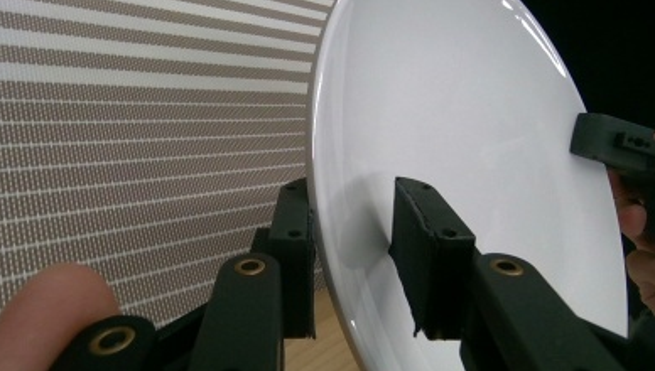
I need to know which is nearer the camera, the plate at column 471, row 113 or the point at column 399, row 306. Reply in plain English.
The point at column 399, row 306 is closer to the camera.
I need to know which is nearer the camera, the point at column 48, row 144 or the point at column 188, row 360. Reply in plain English.
The point at column 188, row 360 is closer to the camera.
I need to know which is nearer the camera, the point at column 345, row 343 or the point at column 485, row 216. Reply in plain English.
The point at column 485, row 216 is closer to the camera.
I need to know which is nearer the camera, the point at column 205, row 209 or the point at column 103, row 316. Reply in plain English.
The point at column 103, row 316 is closer to the camera.
Say how far the plate at column 471, row 113 is from the point at column 188, row 360. Give it in inches. Reply in plain English.
It comes to 6.5 inches.
Length of the straight line joining the point at column 103, row 316 and the point at column 399, row 306 in inches? Reply in plain English.
Straight line: 2.8 inches.
What's the straight distance from the point at column 48, row 144 over to the point at column 485, row 216 in inches? Reply in plain English.
Straight line: 8.6 inches.
